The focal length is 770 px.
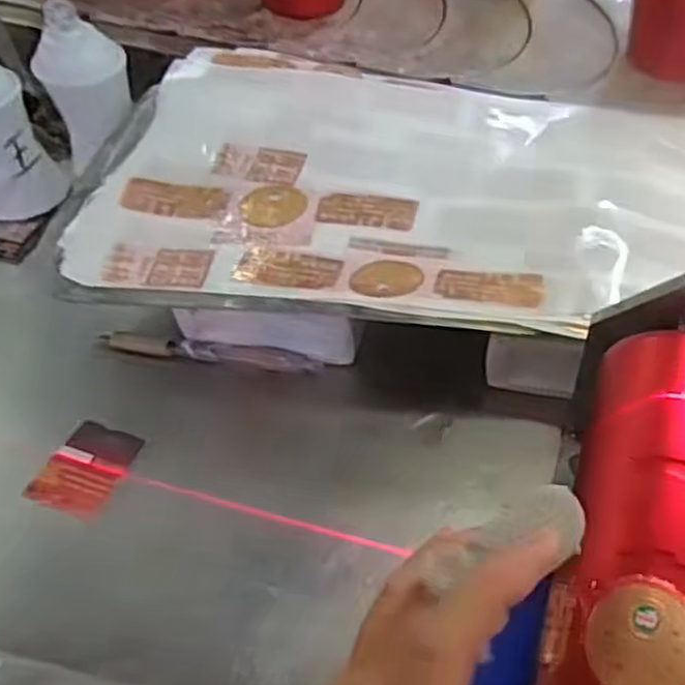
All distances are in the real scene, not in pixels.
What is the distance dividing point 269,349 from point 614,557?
265mm

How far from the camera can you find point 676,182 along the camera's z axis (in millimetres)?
464

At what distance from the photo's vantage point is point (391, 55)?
63.7 centimetres

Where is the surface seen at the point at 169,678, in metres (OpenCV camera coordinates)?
(-0.075, 0.156, 0.376)

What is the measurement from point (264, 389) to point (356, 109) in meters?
0.204

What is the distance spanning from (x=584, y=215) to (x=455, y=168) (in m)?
0.090

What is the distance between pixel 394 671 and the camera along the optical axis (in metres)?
0.209

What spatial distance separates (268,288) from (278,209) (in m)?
0.067

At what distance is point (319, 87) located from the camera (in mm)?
553

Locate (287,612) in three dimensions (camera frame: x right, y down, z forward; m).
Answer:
(-0.023, 0.133, 0.387)

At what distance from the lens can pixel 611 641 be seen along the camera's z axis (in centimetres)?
24.5

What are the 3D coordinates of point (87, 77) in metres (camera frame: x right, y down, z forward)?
(-0.158, -0.173, 0.557)

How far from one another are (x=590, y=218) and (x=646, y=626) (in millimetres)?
277

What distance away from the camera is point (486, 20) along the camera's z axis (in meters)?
0.664

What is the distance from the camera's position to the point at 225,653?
37.8 centimetres

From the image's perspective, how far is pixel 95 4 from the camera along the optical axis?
722 millimetres

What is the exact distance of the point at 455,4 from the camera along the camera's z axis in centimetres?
68.0
